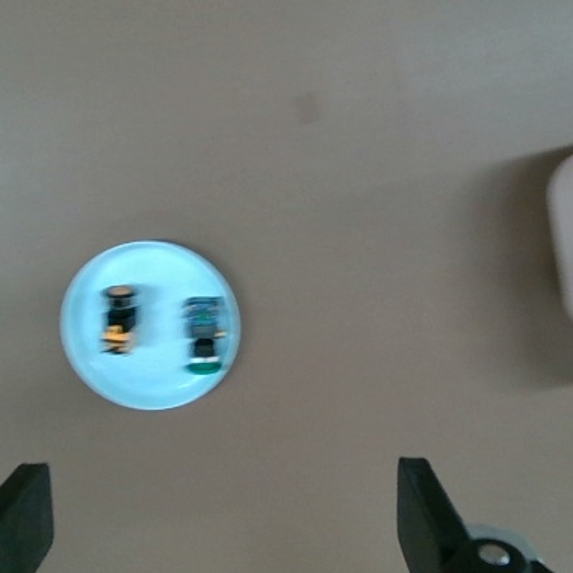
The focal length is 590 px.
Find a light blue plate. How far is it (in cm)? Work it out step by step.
Location: (150, 378)
Edges: (61, 325), (239, 325)
Size in the image = 239 - 61 = 178 px
Physical size: about 19.2 cm
Depth = focal length * physical size / size in the image = 590 * 19.2 / 178 = 63.6 cm
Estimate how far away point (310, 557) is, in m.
0.677
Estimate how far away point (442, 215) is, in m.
0.618
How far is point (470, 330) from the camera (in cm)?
63.4
